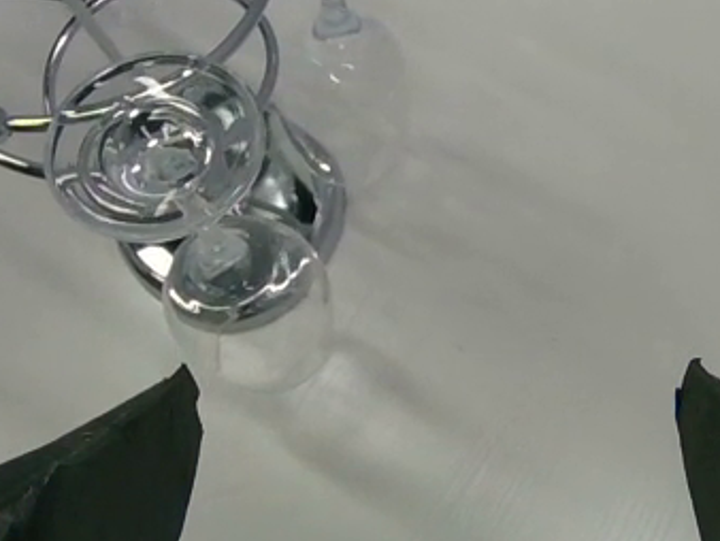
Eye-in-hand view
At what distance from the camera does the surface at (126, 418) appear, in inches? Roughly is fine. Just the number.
5
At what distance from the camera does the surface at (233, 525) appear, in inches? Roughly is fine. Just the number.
19
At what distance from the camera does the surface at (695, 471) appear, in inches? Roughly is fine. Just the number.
5
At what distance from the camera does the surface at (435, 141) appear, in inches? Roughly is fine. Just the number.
22
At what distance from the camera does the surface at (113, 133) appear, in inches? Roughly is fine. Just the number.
11
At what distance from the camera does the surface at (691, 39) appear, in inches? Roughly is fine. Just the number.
22
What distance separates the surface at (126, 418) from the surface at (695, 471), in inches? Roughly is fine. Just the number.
4
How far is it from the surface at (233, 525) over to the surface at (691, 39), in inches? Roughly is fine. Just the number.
17
